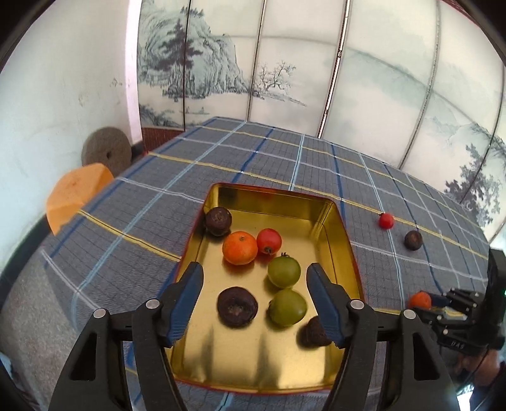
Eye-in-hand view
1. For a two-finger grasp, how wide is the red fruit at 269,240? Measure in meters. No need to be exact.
0.03 m.
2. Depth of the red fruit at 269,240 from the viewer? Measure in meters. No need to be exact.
0.23 m.
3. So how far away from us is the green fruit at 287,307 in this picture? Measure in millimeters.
163 mm.
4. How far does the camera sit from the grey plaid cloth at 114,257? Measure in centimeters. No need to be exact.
21 cm.
